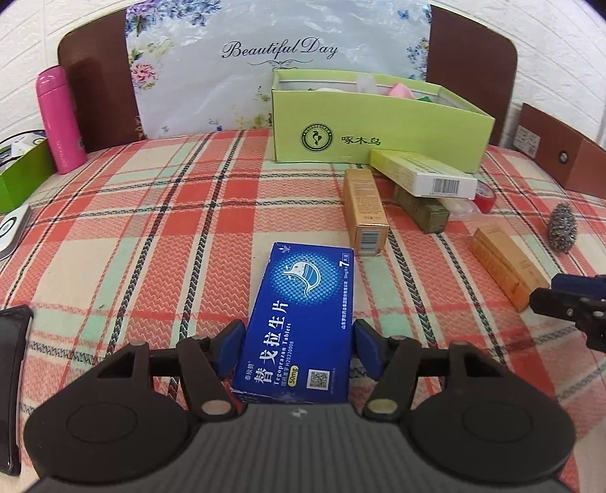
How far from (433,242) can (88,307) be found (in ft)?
0.937

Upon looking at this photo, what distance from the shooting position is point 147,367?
0.072 meters

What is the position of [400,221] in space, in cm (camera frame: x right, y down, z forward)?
(9.1, -3.2, 24.2)

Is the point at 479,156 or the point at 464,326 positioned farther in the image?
the point at 479,156

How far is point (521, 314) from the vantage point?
16.8 cm

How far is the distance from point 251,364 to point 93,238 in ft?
0.698

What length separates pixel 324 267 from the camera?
0.544 ft

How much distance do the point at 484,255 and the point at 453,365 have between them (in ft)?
0.574

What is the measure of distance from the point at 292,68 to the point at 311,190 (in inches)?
9.38

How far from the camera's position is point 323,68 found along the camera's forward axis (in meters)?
0.363

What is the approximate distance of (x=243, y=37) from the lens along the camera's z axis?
0.319 m

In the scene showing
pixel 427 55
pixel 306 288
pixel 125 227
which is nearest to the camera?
pixel 306 288

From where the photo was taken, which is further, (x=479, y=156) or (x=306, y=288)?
(x=479, y=156)

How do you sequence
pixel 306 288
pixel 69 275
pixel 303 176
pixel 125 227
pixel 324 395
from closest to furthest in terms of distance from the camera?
pixel 324 395, pixel 306 288, pixel 69 275, pixel 125 227, pixel 303 176

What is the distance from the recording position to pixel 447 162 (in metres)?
0.315

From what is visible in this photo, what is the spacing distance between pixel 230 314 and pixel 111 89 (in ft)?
1.485

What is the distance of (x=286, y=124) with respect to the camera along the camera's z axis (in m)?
0.278

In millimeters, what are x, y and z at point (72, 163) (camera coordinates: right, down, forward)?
(-393, -161, 352)

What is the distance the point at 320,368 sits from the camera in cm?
12.3

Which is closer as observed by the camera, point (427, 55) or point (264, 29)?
point (264, 29)

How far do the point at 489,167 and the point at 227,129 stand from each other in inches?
16.80

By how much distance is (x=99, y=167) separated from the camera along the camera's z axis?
0.332 m

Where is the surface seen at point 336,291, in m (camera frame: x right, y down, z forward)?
(0.021, 0.020, 0.154)
